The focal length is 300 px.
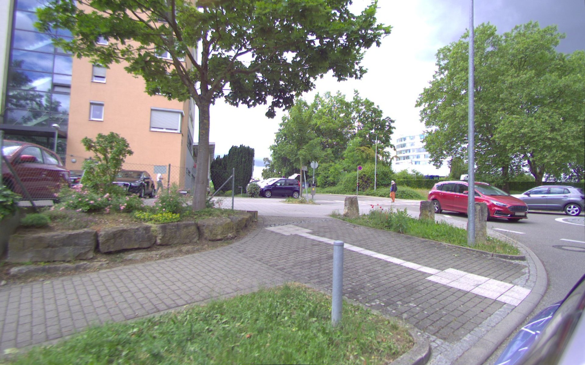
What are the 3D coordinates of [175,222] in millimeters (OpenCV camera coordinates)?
(-2177, 808, 5836)

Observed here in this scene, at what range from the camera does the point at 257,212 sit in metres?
9.93

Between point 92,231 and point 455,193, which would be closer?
point 92,231

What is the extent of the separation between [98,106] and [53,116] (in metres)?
3.10

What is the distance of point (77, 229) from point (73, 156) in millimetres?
2245

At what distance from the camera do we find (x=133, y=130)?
22.4 meters

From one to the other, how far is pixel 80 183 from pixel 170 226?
6.41 feet

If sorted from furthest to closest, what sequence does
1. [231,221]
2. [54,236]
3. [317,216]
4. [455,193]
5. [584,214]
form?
1. [584,214]
2. [455,193]
3. [317,216]
4. [231,221]
5. [54,236]

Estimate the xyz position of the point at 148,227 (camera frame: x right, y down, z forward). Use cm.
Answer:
(-250, 83, 540)

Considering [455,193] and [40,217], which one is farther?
[455,193]

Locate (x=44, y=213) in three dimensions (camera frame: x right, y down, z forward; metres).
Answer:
(-4.11, 0.57, 5.09)

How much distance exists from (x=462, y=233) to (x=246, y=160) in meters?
19.3

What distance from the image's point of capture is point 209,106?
7196mm

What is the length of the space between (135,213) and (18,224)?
1795mm

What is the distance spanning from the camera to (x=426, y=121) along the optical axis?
4371 cm

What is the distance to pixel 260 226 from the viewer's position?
25.3ft

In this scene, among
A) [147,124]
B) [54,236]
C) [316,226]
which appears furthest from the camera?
[147,124]

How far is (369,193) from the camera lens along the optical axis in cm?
3219

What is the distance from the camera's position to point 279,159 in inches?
2047

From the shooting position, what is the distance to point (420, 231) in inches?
295

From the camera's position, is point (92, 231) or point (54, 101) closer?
point (92, 231)

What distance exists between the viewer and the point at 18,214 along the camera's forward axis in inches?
184

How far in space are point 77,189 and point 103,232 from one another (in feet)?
4.96
